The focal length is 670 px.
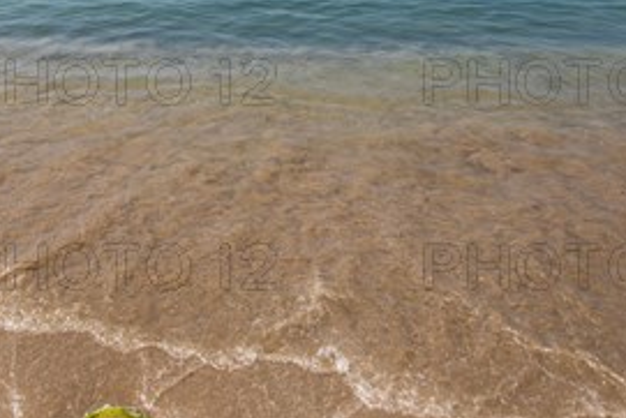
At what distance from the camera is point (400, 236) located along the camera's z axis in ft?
20.2

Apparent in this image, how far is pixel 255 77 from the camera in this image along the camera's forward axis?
10817 millimetres

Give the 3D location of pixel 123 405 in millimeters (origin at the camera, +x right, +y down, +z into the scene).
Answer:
(-1134, 1161, 3945)

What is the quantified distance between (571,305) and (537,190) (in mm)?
2176

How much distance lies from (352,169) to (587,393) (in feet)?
11.5

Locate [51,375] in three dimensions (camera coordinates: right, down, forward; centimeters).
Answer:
(-165, 105, 410)

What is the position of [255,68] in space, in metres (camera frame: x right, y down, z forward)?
(-1.02, -2.44, 11.37)

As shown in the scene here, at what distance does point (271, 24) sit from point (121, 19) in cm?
355

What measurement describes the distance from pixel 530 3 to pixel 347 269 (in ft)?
49.7

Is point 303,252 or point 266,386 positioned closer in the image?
point 266,386

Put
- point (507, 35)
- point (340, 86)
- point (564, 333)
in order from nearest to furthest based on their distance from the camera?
point (564, 333) → point (340, 86) → point (507, 35)

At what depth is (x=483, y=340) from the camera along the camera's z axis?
4.90 m

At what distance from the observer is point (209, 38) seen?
1352cm

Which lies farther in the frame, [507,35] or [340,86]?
[507,35]

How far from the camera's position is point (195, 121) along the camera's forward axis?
8.59 metres

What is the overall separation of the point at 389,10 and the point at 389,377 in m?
13.8

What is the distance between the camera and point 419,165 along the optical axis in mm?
7726

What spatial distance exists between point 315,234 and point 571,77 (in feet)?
24.2

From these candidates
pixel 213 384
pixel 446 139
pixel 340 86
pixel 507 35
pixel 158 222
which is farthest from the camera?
pixel 507 35

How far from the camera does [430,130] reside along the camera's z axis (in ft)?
28.8

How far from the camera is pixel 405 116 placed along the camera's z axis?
9.28m

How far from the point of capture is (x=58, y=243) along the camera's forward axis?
18.0ft
